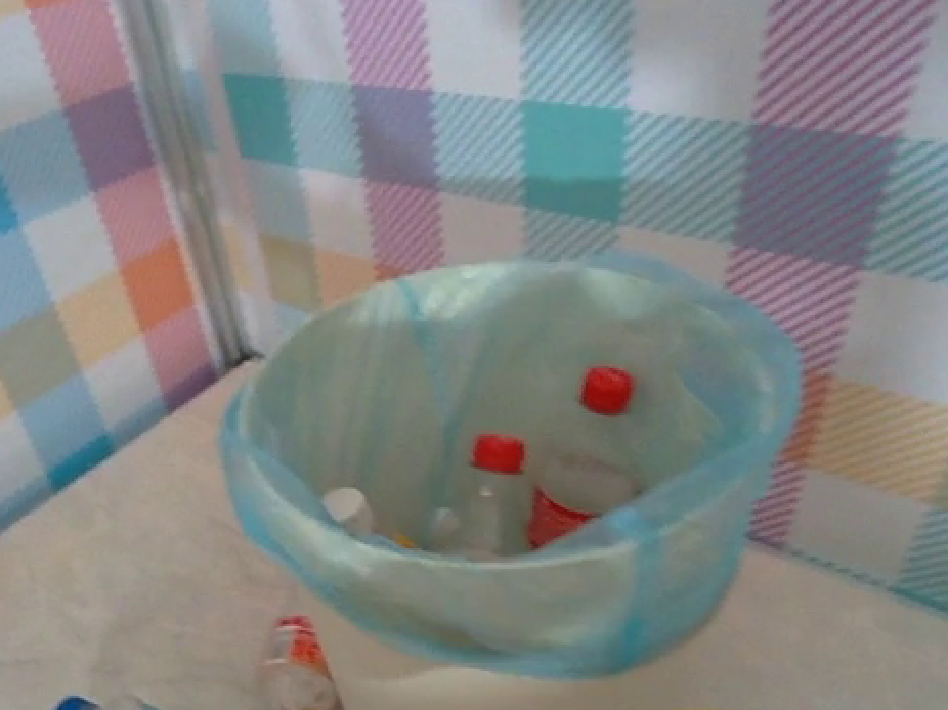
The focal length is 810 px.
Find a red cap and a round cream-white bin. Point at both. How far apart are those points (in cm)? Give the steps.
Red cap: pixel (496, 451), depth ≈ 46.7 cm
Round cream-white bin: pixel (508, 690), depth ≈ 36.2 cm
Difference across the image ≈ 10.9 cm
Depth difference = 46.7 − 36.2 = 10.5 cm
Straight-line distance = √(difference across the image² + depth difference²) = √(10.9² + 10.5²) = 15.1 cm
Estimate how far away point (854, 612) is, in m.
0.626
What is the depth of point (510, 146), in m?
0.654
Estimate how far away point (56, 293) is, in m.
0.855
